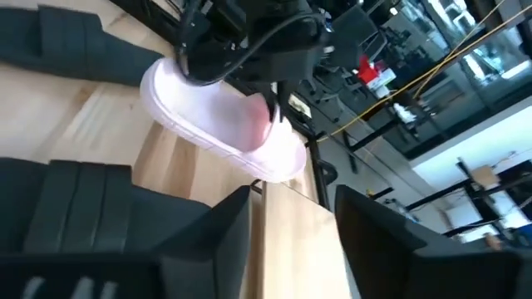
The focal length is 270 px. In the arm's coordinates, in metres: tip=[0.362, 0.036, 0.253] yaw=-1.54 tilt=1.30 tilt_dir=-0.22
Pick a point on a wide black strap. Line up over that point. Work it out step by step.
Wide black strap: at (43, 241)
Spot straight below the gripper: below the picture
Error right in the picture ≈ -0.070 m
Error up in the picture ≈ 0.046 m
Picture right, in the arm's axes = (cos(yaw), sin(yaw)) = (cos(-1.54), sin(-1.54)) = (0.031, -1.000)
Picture up, in the arm's axes = (-sin(yaw), cos(yaw)) = (1.000, 0.031)
Move = error right · picture right + error up · picture up = -0.070 · (0.031, -1.000) + 0.046 · (1.000, 0.031) = (0.044, 0.071) m
New position = tip + move = (0.362, 0.036) + (0.044, 0.071) = (0.406, 0.107) m
Length of the move = √(0.044² + 0.071²) = 0.084 m
Already lined up (within 0.02 m)? 0.084 ≥ 0.02, so no
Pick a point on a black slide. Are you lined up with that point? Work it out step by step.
Black slide: at (56, 42)
Spot straight below the gripper: below the picture
Error right in the picture ≈ -0.185 m
Error up in the picture ≈ 0.269 m
Picture right, in the arm's axes = (cos(yaw), sin(yaw)) = (cos(-1.54), sin(-1.54)) = (0.031, -1.000)
Picture up, in the arm's axes = (-sin(yaw), cos(yaw)) = (1.000, 0.031)
Move = error right · picture right + error up · picture up = -0.185 · (0.031, -1.000) + 0.269 · (1.000, 0.031) = (0.263, 0.193) m
New position = tip + move = (0.362, 0.036) + (0.263, 0.193) = (0.625, 0.229) m
Length of the move = √(0.263² + 0.193²) = 0.326 m
Lined up (within 0.02 m)? 0.326 ≥ 0.02, so no
